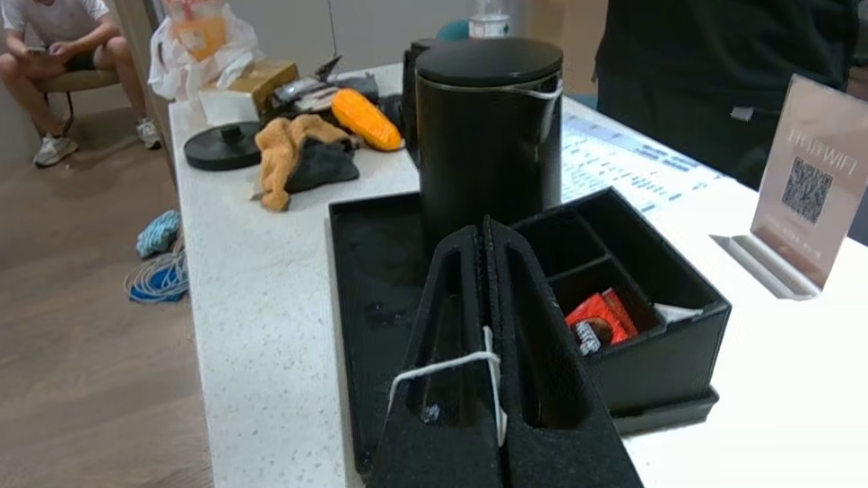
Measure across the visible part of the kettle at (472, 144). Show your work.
Physical size ≈ 11.7 cm
Edge pixels: (418, 145), (560, 143)
Size in the image = √((560 − 418)² + (145 − 143)²) = 142 px
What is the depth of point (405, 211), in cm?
65.4
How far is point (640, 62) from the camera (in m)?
0.86
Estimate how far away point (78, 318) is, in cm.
195.5
